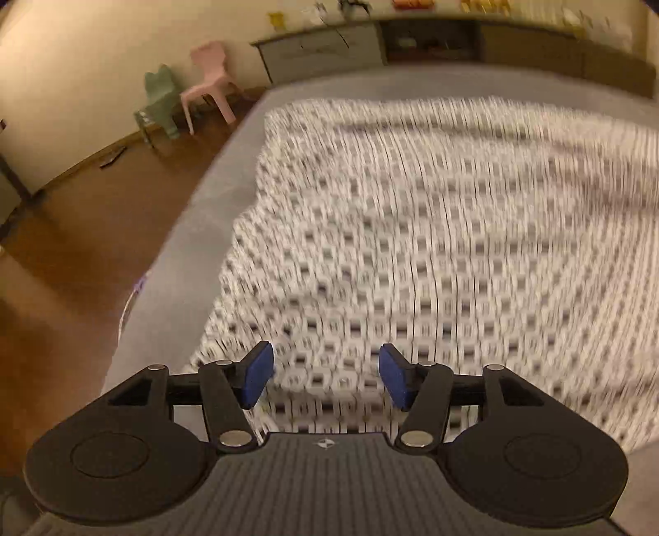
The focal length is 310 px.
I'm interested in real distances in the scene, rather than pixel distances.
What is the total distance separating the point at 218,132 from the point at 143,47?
101.9cm

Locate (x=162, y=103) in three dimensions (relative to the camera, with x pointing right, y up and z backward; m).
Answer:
(-1.094, 1.195, -1.632)

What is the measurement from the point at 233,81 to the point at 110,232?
1.227 m

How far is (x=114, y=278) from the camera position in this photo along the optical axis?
1.116 m

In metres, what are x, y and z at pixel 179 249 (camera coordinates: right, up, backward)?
(-0.154, 0.034, -0.301)

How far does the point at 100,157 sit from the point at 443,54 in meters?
2.982

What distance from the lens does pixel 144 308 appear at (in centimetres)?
26.1

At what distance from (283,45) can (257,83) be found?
0.567 meters

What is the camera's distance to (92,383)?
2.782 feet

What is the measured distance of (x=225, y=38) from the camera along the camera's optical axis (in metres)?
1.438

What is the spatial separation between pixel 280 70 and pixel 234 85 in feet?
1.770

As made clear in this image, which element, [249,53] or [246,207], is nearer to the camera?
[246,207]

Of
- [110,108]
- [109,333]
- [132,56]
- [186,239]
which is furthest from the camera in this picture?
[110,108]

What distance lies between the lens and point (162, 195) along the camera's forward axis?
1382 mm

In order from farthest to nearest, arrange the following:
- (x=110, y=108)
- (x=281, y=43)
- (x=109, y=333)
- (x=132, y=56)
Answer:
1. (x=110, y=108)
2. (x=132, y=56)
3. (x=281, y=43)
4. (x=109, y=333)

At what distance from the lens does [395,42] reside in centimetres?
123.8

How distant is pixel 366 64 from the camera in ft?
4.071

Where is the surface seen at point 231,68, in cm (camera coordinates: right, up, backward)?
(-61.8, 138.9, -162.1)

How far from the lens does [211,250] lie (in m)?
0.290

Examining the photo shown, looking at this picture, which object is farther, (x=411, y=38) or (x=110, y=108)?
(x=110, y=108)

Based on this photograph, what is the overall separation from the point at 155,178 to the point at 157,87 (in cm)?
82.8

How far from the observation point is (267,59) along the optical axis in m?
1.286

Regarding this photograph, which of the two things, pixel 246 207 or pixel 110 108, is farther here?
pixel 110 108
